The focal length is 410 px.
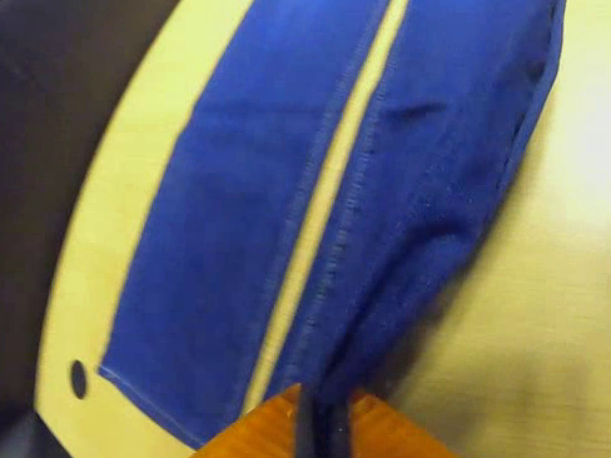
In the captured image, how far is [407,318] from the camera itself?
144 millimetres

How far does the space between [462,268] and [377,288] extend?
0.113ft

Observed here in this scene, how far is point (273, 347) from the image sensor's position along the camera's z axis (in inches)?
6.95

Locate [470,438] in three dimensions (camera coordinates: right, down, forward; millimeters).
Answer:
(61, 91, 123)

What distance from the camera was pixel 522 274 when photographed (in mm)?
132

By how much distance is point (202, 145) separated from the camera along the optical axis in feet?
0.790

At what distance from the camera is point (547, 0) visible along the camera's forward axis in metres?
0.141

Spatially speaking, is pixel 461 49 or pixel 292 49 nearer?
pixel 461 49

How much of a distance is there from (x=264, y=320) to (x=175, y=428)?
0.097 metres

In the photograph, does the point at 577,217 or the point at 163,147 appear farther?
the point at 163,147

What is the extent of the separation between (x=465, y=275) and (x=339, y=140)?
3.72 inches

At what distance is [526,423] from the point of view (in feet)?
0.375

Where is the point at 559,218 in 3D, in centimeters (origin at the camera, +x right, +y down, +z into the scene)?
(9.5, -0.3, 12.9)

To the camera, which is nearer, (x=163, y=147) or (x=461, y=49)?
(x=461, y=49)

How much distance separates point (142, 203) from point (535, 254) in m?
0.239

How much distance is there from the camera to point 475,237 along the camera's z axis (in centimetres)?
14.1

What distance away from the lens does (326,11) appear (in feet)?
0.717
